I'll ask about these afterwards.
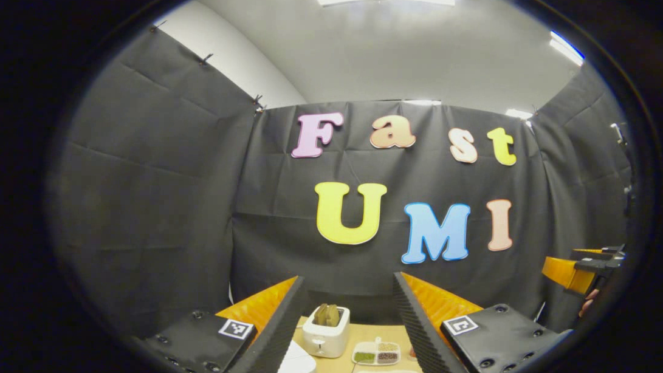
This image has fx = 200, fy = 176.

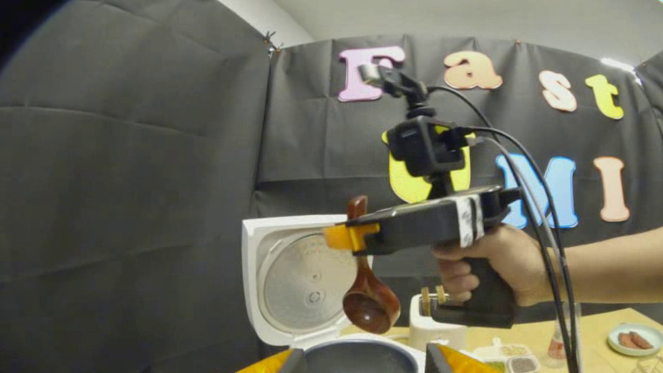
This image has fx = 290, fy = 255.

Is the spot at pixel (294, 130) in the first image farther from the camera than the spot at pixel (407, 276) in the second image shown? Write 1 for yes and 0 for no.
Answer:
1
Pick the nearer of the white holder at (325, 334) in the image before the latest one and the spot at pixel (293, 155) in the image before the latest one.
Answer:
the white holder at (325, 334) in the image before the latest one
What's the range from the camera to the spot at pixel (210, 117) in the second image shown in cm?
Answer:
approximately 90.8 centimeters
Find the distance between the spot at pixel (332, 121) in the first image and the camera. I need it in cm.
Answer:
approximately 109.8 centimeters
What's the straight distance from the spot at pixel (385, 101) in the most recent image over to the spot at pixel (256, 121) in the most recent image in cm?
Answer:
approximately 53.2 centimeters
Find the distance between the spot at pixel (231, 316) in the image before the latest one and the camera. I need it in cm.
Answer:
approximately 7.3 centimeters
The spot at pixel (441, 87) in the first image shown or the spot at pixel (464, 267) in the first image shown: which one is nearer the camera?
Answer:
the spot at pixel (464, 267) in the first image shown
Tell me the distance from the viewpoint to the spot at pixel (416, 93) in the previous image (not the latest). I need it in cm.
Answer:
approximately 226.9 centimeters
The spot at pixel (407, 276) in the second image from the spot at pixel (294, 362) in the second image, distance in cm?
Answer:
approximately 88.5 centimeters
